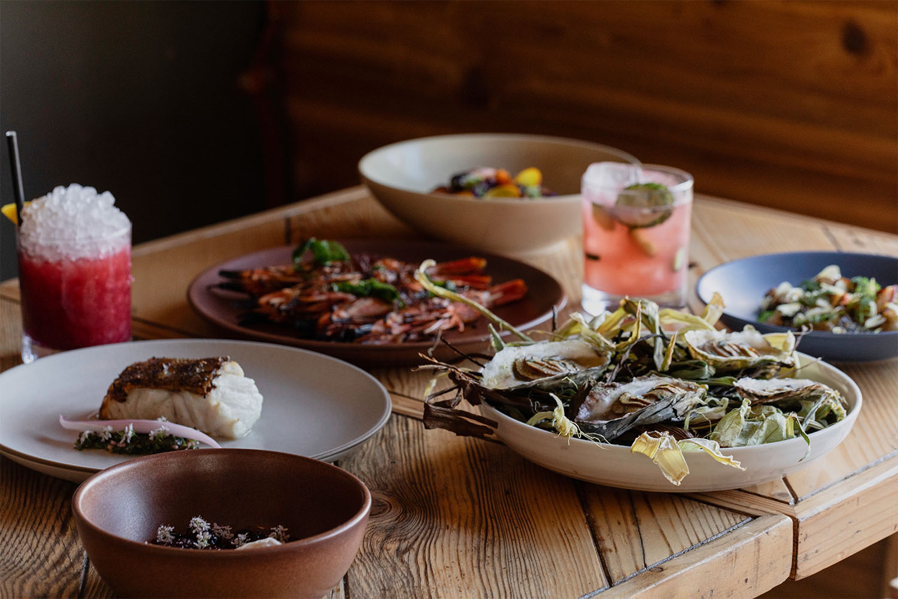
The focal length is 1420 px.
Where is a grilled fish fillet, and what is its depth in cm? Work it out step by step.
Location: (186, 395)
Edges: (109, 388), (261, 401)
Apparent size = sqrt((261 - 109)^2 + (401 - 388)^2) = 153 px
Actual size ≈ 10.0 cm
Distance = focal length * actual size / apparent size = 1420 * 10.0 / 153 = 92.8 cm
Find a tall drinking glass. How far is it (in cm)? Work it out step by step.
Location: (73, 273)
Edges: (68, 348), (79, 187)
Apparent size = sqrt((79 - 68)^2 + (348 - 187)^2) = 161 px
Actual size ≈ 12.1 cm
Distance = focal length * actual size / apparent size = 1420 * 12.1 / 161 = 106.7 cm
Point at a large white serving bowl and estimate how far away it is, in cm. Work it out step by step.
Location: (698, 462)
Edges: (501, 440), (846, 435)
Apparent size = sqrt((846 - 501)^2 + (440 - 435)^2) = 345 px
Actual size ≈ 20.9 cm
Distance = focal length * actual size / apparent size = 1420 * 20.9 / 345 = 86.0 cm
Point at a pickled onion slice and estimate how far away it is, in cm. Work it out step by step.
Location: (142, 428)
Edges: (59, 419), (217, 442)
Apparent size = sqrt((217 - 59)^2 + (442 - 419)^2) = 160 px
Actual size ≈ 10.3 cm
Distance = focal length * actual size / apparent size = 1420 * 10.3 / 160 = 91.4 cm
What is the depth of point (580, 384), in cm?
90.5
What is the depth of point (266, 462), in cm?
81.5
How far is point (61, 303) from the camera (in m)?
1.064
